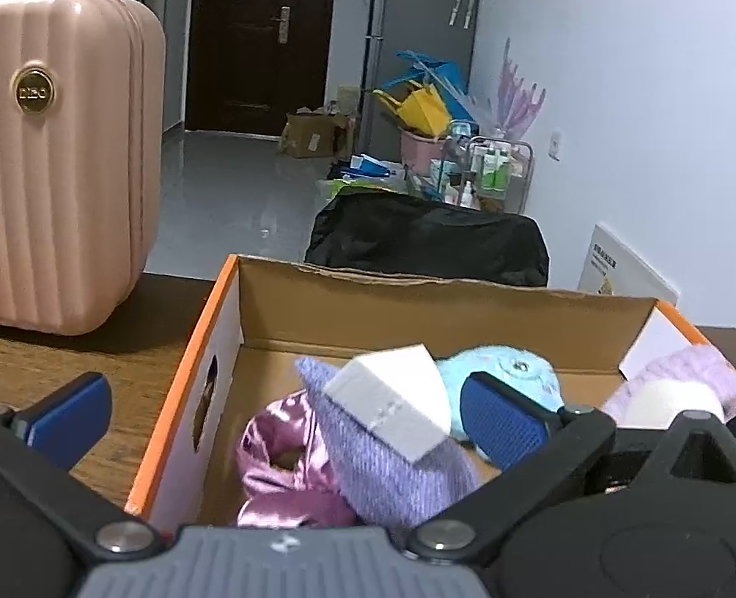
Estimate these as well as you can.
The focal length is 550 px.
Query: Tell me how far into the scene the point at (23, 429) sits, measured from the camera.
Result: 90 mm
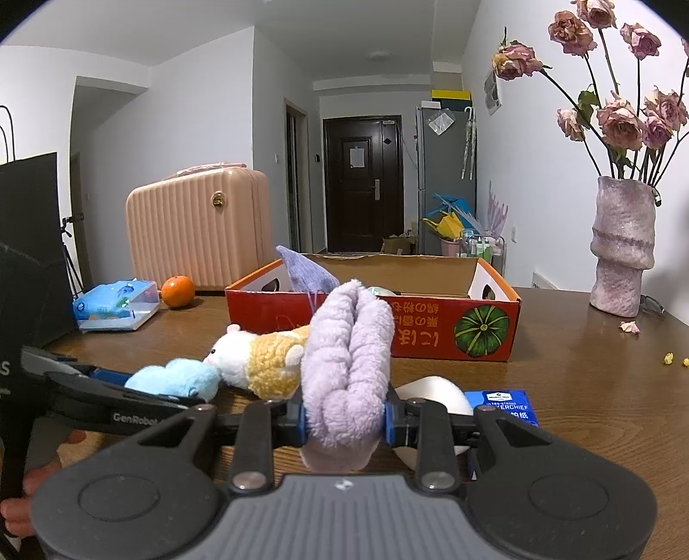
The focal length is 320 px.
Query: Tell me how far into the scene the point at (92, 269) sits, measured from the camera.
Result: 3375 mm
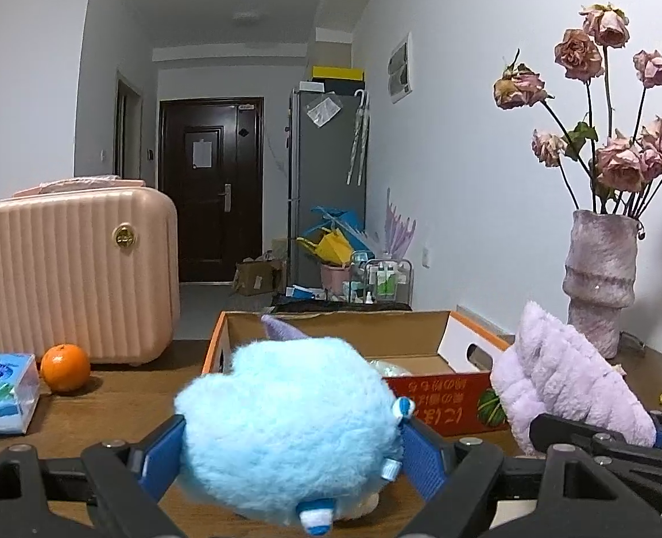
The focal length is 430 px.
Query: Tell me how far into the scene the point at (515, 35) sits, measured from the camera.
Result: 1150 mm
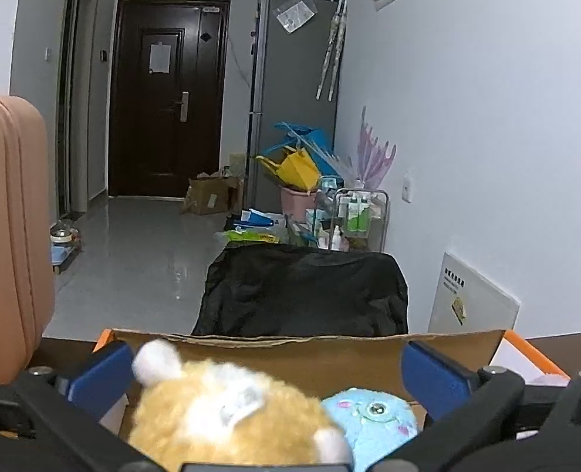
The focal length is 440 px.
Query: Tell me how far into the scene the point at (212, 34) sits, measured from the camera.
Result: 4171 mm
